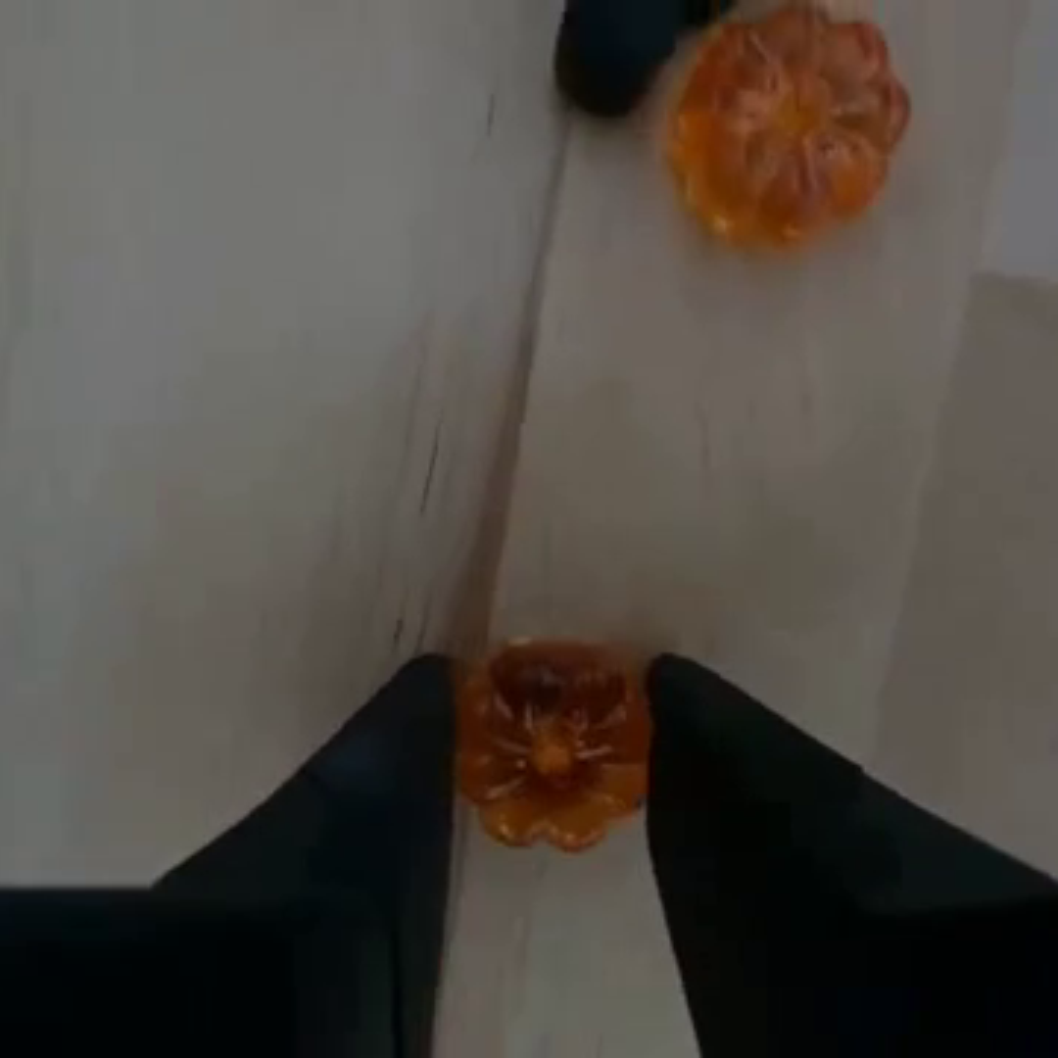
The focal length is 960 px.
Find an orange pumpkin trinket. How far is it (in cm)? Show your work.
Position in the image: (551, 700)
Endpoints: (555, 642), (555, 844)
Apparent size = 844 − 642 = 202 px
Real size ≈ 2.2 cm
Distance from the camera = focal length × real size / apparent size = 960 × 2.2 / 202 = 10.5 cm
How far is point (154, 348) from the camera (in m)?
0.11
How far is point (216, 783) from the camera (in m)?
0.11
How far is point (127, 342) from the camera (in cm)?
10.9
